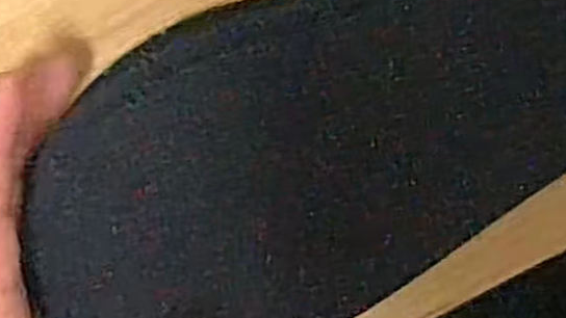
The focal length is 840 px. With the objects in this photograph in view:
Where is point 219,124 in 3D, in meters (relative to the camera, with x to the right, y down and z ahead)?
(-0.021, -0.012, 0.294)

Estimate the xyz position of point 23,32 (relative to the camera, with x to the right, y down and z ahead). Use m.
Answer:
(-0.100, -0.051, 0.350)

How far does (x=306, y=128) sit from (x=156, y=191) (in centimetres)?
5.4

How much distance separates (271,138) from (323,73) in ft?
0.09

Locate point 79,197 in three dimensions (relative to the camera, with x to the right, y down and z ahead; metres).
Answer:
(-0.066, 0.012, 0.298)

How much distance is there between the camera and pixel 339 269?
280mm

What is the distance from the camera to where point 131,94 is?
30.1 cm

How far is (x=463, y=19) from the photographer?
269mm

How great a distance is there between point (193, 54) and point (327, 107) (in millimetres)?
50

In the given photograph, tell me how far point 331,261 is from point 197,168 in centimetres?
5.5

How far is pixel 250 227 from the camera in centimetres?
28.9

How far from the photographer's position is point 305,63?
28.9 centimetres

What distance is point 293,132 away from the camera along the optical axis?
0.29 m

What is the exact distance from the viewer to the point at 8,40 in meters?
0.35

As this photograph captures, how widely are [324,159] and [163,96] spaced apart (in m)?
0.06

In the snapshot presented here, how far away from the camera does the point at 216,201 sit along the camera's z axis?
0.29 metres

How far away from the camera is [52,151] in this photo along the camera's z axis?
0.30m
